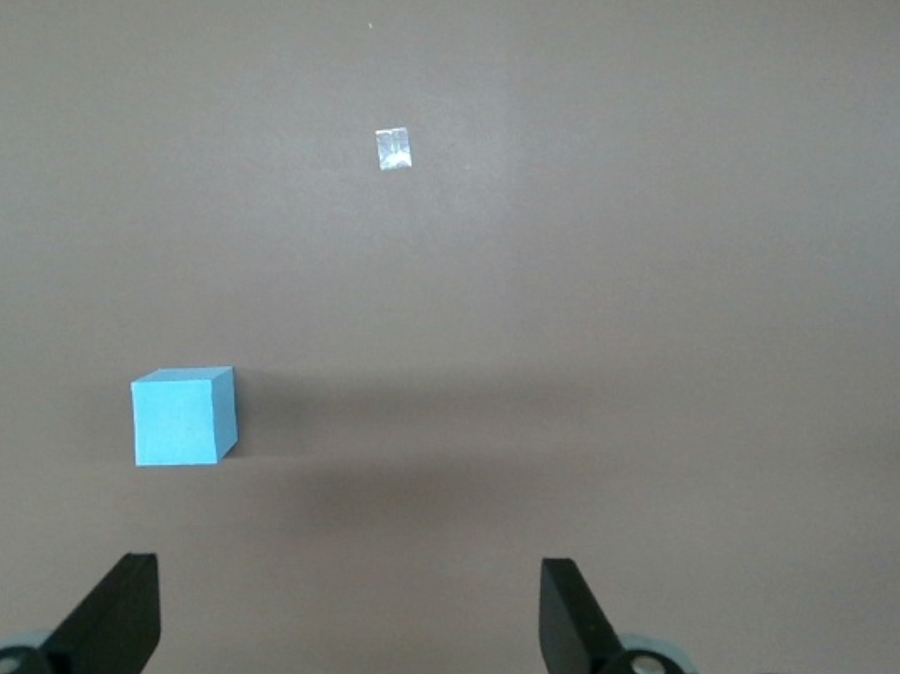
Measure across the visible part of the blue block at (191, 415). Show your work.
Actual size ≈ 7.2 cm
Endpoints: (134, 418), (234, 414)
Size in the image = √((234 - 134)² + (418 - 414)²) = 100 px
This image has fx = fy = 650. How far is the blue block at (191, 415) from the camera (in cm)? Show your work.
Depth = focal length · actual size / size in the image = 650 · 7.2 / 100 = 46.8 cm
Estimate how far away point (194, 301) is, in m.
0.508
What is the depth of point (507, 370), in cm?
51.4
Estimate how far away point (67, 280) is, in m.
0.506
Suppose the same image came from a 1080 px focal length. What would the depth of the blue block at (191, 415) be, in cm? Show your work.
Depth = focal length · actual size / size in the image = 1080 · 7.2 / 100 = 77.8 cm
